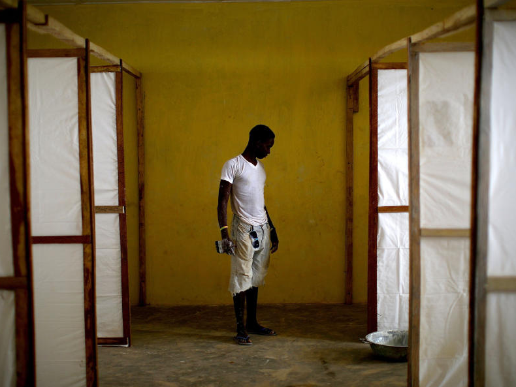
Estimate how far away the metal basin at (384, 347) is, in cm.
384.6
